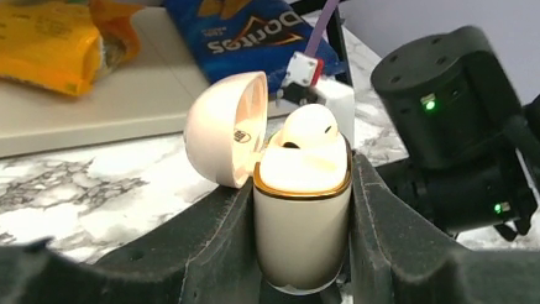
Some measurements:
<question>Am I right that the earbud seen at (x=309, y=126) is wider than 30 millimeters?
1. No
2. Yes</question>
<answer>1</answer>
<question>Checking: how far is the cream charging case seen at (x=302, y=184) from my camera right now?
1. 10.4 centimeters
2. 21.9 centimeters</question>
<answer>1</answer>
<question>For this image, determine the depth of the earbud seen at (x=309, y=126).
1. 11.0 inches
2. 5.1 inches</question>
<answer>2</answer>
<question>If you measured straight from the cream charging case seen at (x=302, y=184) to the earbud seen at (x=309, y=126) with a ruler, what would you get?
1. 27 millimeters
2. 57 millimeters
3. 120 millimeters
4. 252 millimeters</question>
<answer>1</answer>
